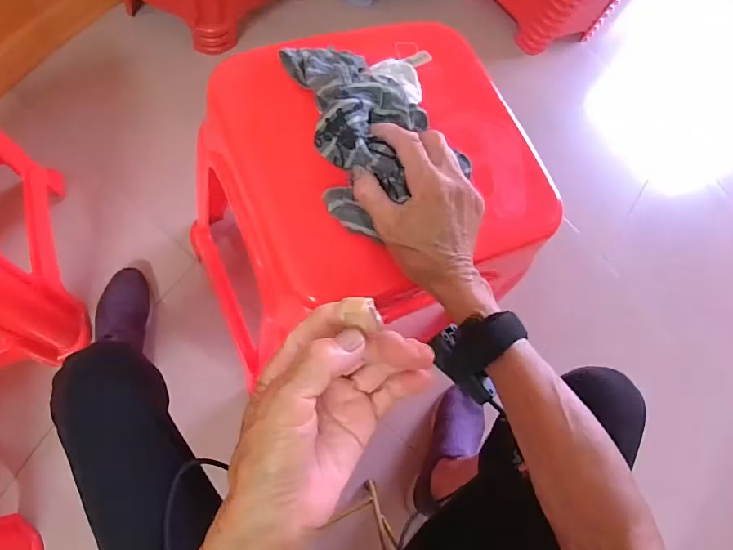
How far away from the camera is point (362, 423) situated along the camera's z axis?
0.884ft

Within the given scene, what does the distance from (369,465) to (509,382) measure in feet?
1.71

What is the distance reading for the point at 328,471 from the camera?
246mm

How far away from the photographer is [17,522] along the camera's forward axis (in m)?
0.58

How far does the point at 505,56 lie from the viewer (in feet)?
4.06

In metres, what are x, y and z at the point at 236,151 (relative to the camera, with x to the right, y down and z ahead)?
(-0.112, -0.111, 0.424)

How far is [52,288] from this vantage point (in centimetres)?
65.0

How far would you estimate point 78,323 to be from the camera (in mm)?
704

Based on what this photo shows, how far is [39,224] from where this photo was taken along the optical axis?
65.8cm

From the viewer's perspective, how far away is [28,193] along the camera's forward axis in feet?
2.18

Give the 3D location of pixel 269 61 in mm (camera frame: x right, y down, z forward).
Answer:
(-90, -208, 446)

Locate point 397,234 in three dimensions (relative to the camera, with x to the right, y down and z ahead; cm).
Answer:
(2.3, -3.0, 37.3)

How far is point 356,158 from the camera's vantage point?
37.8 cm
